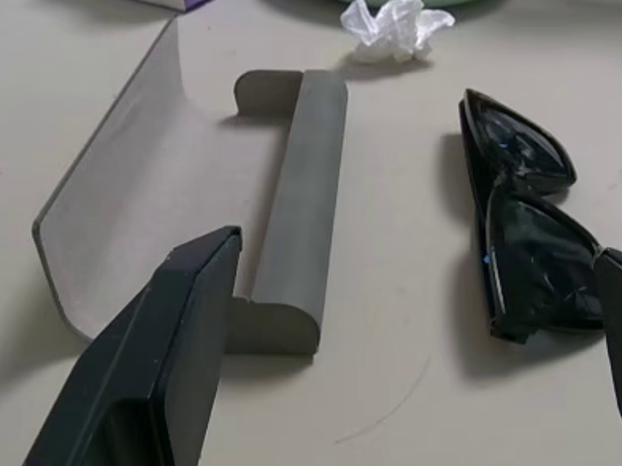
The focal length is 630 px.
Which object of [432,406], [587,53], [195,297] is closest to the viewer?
[195,297]

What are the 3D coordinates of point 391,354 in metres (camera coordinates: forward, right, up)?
(0.218, 0.028, -0.042)

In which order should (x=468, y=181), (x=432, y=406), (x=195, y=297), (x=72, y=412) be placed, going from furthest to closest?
(x=468, y=181)
(x=432, y=406)
(x=195, y=297)
(x=72, y=412)

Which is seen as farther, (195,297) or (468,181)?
(468,181)

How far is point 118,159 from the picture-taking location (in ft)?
0.818

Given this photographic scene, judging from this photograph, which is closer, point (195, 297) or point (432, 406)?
point (195, 297)

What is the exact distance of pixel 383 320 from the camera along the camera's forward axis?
228 millimetres

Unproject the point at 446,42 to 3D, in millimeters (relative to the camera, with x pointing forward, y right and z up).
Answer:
(387, 85, 120)

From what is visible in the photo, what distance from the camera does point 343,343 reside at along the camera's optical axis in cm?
22.3

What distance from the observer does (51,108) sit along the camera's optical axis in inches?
13.67

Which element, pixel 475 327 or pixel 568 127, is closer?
pixel 475 327

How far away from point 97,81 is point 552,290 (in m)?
0.276

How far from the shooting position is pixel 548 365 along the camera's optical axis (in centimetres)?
21.0

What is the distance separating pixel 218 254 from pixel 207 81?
0.873ft

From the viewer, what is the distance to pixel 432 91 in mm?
344

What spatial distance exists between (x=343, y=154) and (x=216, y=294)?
0.201 meters

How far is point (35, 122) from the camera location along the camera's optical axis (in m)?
0.337

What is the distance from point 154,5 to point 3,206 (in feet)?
0.704

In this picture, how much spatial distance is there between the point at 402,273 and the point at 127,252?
0.109m

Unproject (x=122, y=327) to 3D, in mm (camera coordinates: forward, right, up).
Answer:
(94, -27, -14)

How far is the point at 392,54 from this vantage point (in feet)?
1.211

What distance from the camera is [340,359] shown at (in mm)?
218
